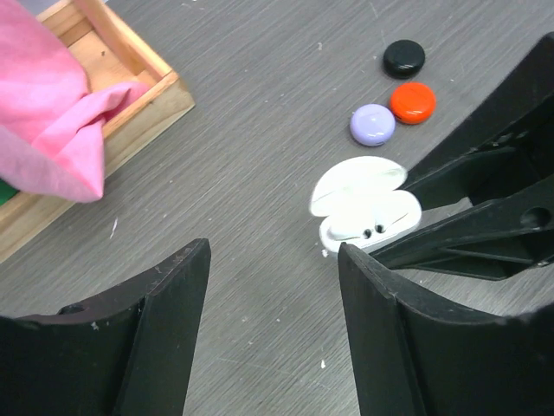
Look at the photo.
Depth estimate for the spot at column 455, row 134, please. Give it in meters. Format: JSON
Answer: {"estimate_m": 0.161}
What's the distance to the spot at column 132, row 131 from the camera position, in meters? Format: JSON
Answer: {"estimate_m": 0.388}
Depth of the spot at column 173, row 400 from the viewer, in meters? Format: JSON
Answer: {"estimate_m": 0.102}
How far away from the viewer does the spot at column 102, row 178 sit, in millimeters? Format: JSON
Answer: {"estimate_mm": 346}
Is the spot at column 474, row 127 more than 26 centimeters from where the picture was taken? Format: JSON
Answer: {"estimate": false}
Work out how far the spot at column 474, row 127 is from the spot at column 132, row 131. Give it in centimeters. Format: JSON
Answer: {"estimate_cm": 35.1}
